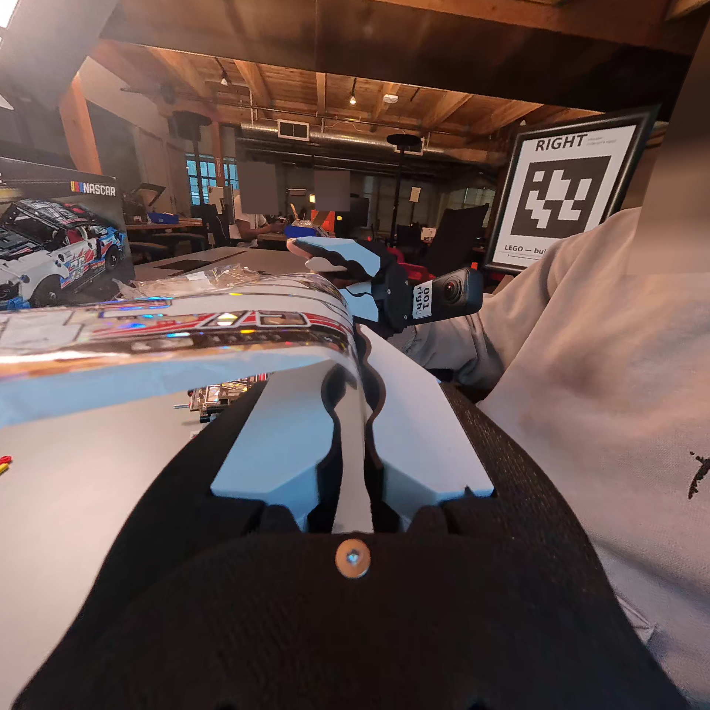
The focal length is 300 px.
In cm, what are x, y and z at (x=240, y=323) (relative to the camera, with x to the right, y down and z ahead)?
(-3.3, -0.9, 8.6)

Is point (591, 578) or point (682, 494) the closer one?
point (591, 578)

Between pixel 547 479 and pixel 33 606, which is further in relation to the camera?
pixel 33 606

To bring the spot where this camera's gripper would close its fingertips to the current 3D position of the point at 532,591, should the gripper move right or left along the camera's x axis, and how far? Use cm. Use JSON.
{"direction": "right", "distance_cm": 2.8}

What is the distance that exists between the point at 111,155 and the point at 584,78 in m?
6.548

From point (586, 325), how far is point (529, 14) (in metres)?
4.598

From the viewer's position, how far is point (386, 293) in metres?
0.310

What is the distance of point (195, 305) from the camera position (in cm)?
9.9

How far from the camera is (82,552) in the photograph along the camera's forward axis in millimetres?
199

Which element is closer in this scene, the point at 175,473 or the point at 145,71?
the point at 175,473

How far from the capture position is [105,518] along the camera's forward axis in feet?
0.727

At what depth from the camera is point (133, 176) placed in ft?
16.322

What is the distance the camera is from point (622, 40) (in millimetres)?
3068

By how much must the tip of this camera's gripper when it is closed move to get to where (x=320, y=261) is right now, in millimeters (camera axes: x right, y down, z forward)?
(-33, -75, 133)

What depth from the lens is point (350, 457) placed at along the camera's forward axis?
30.3 cm

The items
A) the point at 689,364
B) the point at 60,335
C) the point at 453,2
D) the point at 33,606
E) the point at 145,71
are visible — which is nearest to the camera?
the point at 60,335

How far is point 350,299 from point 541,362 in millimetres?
242

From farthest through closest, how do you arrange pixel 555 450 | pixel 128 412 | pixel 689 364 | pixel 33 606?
pixel 128 412, pixel 555 450, pixel 689 364, pixel 33 606

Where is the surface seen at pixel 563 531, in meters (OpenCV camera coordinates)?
(0.041, 0.034, 0.058)

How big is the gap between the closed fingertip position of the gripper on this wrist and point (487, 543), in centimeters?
11.2

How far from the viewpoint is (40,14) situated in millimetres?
411

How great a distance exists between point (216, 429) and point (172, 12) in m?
4.979

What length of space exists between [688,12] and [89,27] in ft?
17.014

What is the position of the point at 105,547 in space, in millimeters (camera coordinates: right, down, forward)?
(-170, 131, 203)

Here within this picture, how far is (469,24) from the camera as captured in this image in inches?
122.21

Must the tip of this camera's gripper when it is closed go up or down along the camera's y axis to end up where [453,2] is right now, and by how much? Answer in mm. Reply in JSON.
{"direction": "up", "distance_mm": 3483}

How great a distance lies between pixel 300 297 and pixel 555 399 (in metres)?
0.308
